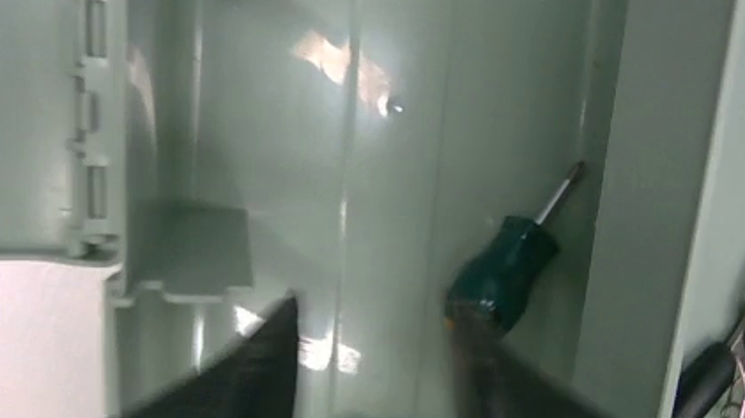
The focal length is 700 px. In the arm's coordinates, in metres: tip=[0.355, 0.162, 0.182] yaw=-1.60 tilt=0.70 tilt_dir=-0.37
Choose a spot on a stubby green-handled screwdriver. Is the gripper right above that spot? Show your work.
Stubby green-handled screwdriver: at (494, 282)
Spot straight below the gripper: (287, 187)
Offset right in the picture: about 0.086 m
Offset up in the picture: about -0.043 m
Picture right, in the arm's axes = (cos(yaw), sin(yaw)) = (cos(-1.60), sin(-1.60)) = (-0.029, -1.000)
Picture up, in the arm's axes = (-sin(yaw), cos(yaw)) = (1.000, -0.029)
Move = offset right * picture right + offset up * picture up = 0.086 * (-0.029, -1.000) + (-0.043) * (1.000, -0.029) = (-0.045, -0.085) m
Target = tip + move = (0.355, 0.162) + (-0.045, -0.085) = (0.310, 0.077) m
Distance to move = sqrt((-0.045)^2 + (-0.085)^2) = 0.096 m
Lined up (within 0.02 m)? 0.096 >= 0.02, so no
